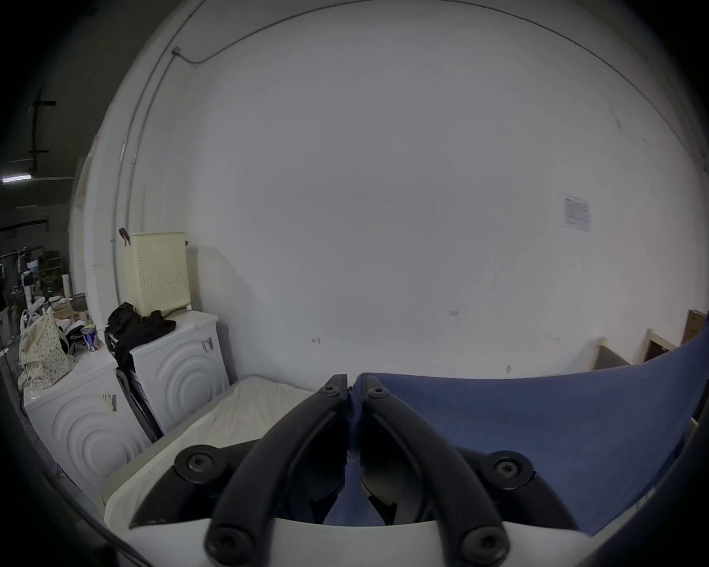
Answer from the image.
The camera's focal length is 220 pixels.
> Looking at this photo, what's the depth of the spot at column 204, row 242, in centimeters? Return JSON.
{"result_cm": 113.1}
> Looking at this photo, what's the depth of the spot at column 531, row 352, in centimeters? Return JSON.
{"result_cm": 78.9}
> Looking at this photo, what's the depth of the spot at column 250, row 146, in centimeters? Return JSON.
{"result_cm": 94.3}
> Looking at this photo, what's the depth of the spot at column 405, row 97, in centimeters? Return JSON.
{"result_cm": 72.8}
> Looking at this photo, what's the depth of the spot at column 265, row 329, in centimeters? Return JSON.
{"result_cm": 110.8}
> Looking at this photo, what's the depth of the spot at column 173, row 250, in centimeters? Return JSON.
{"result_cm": 95.7}
